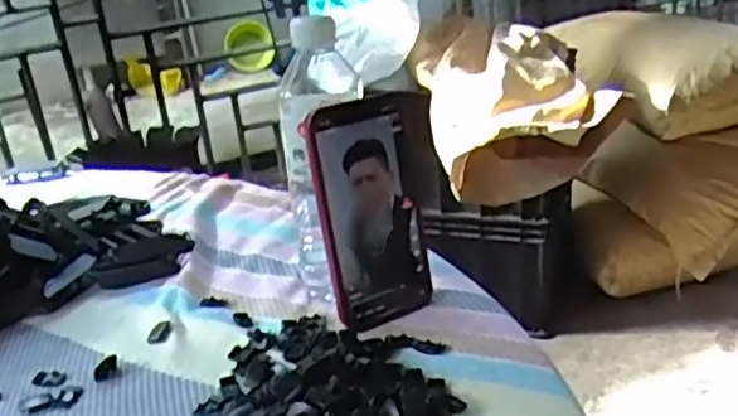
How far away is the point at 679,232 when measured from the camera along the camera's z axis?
2038 millimetres

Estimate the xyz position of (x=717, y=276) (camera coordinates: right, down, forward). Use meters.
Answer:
(0.926, 0.183, 2.093)

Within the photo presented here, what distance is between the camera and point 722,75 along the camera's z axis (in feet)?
6.38

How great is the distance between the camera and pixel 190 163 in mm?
2661

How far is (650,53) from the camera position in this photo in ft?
6.40

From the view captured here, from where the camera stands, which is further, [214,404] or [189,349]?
[189,349]

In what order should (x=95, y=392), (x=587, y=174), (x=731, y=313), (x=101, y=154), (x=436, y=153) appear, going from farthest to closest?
(x=101, y=154) → (x=587, y=174) → (x=731, y=313) → (x=436, y=153) → (x=95, y=392)

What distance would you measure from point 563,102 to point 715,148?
69.4 cm

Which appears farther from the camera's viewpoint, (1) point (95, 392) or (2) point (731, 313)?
(2) point (731, 313)

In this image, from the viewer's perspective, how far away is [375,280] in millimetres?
569

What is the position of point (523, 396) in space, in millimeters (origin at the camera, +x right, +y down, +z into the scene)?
(93, 114, 476)

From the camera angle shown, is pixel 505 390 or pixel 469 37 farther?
pixel 469 37

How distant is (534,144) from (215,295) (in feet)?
3.55

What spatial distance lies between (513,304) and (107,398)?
5.273 ft

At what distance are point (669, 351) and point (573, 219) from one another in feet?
1.28

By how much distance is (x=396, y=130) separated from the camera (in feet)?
1.84

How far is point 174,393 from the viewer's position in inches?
20.44

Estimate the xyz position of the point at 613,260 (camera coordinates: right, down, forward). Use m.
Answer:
(0.630, 0.134, 2.023)

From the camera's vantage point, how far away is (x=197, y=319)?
1.960ft

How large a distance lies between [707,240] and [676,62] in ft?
1.57

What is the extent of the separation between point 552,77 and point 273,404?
147.4cm

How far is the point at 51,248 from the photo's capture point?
68.2 centimetres

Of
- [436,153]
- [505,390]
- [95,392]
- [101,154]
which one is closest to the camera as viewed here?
[505,390]
